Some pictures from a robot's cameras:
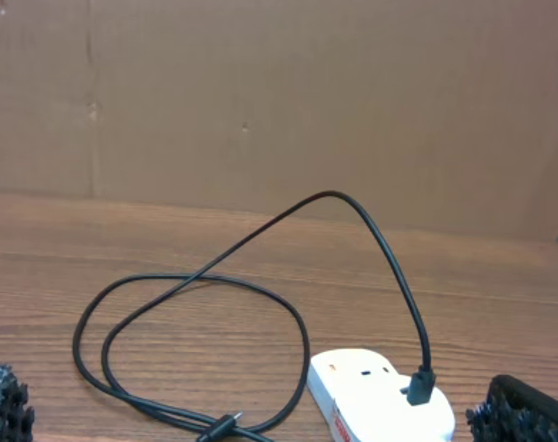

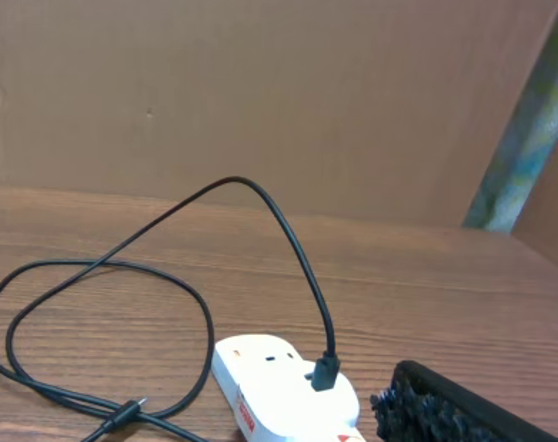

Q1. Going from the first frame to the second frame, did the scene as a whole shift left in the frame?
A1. Yes

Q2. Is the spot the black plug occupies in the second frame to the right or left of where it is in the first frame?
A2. Left

